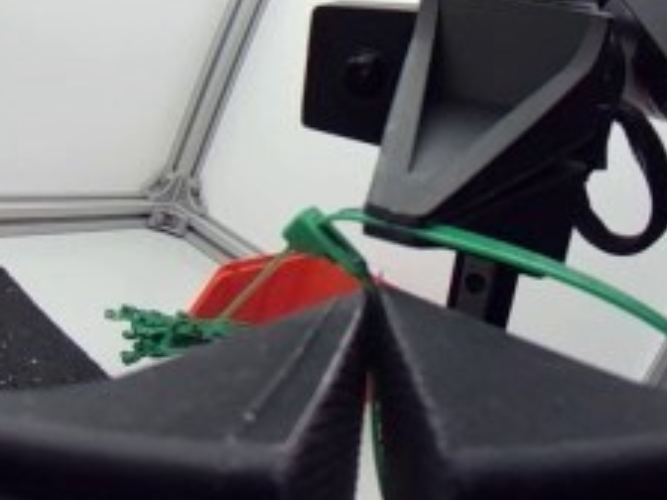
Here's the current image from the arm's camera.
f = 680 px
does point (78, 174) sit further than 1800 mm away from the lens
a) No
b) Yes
a) No
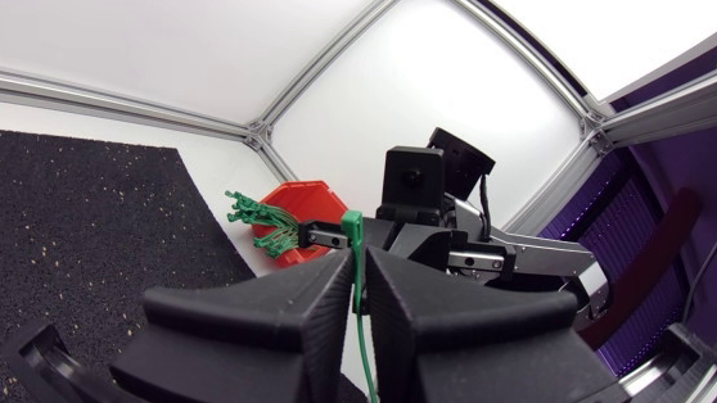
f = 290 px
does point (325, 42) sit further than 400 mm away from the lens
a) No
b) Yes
b) Yes
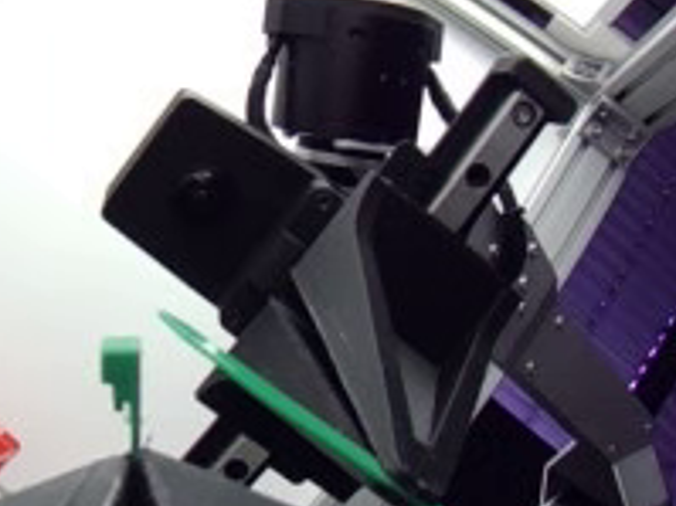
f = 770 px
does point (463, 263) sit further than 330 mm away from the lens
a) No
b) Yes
a) No
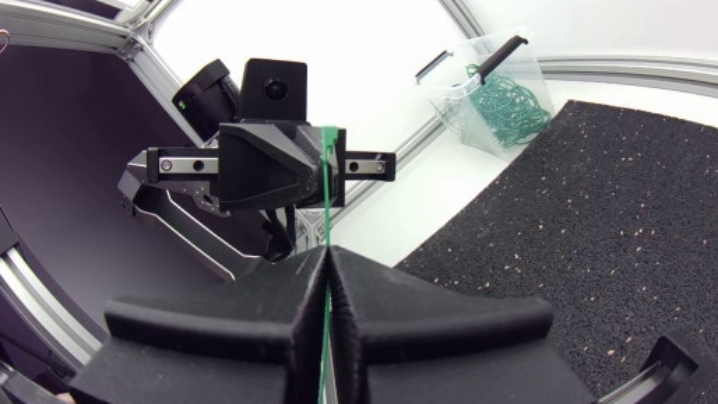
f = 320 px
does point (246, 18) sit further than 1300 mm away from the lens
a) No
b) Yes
a) No
